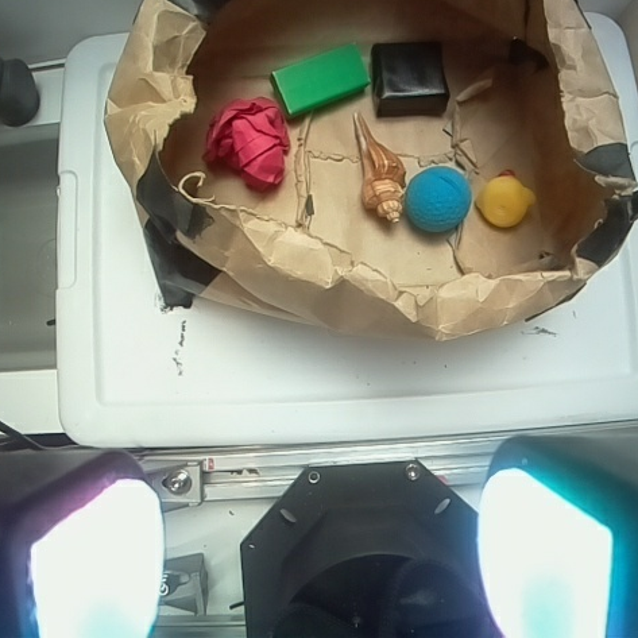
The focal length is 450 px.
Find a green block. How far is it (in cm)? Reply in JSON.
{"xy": [321, 81], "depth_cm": 29.2}
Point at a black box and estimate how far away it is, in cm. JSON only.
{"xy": [410, 76], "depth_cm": 28.3}
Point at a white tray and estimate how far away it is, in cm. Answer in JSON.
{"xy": [341, 368], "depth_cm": 28.5}
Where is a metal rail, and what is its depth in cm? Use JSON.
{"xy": [261, 487], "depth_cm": 28.1}
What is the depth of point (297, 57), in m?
0.305
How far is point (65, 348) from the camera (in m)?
0.288
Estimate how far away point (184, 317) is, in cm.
29.1
